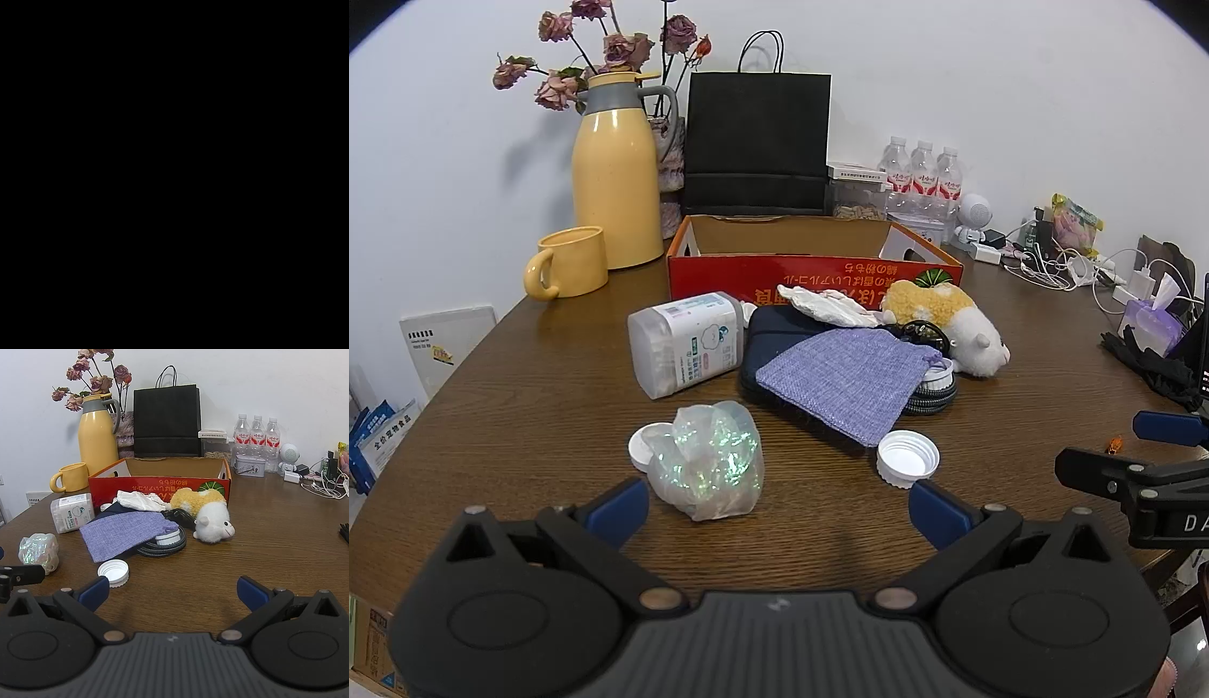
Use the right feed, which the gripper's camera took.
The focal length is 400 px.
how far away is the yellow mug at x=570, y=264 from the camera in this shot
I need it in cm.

44.7 cm, roughly.

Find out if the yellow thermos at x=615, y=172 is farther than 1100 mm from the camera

No

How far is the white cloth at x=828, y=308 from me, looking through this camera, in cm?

It's about 34.2 cm away.

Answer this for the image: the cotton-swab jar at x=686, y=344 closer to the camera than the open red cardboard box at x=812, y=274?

Yes

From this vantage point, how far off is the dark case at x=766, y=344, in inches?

The depth is 12.7 in.

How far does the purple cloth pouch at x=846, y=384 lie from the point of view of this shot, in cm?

Estimated at 28.8 cm.

